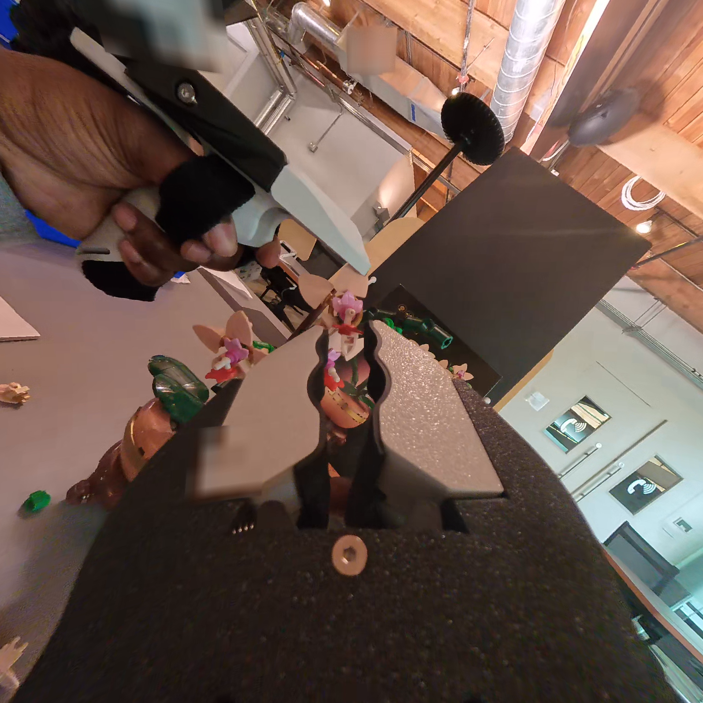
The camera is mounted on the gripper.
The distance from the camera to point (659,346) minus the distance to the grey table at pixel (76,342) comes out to 3.41 m.
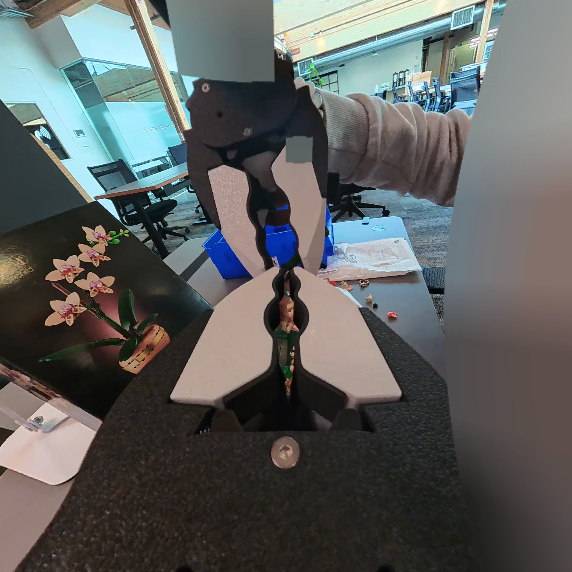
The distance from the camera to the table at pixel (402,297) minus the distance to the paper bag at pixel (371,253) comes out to -0.13 m.
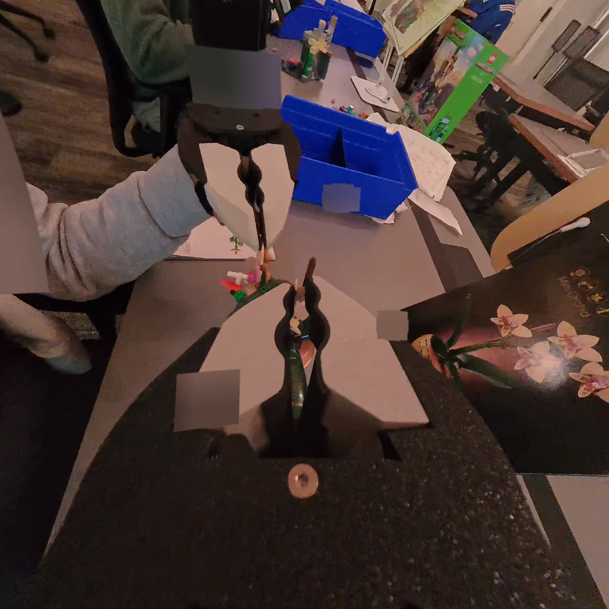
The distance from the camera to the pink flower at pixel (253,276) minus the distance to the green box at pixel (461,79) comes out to -0.54 m.
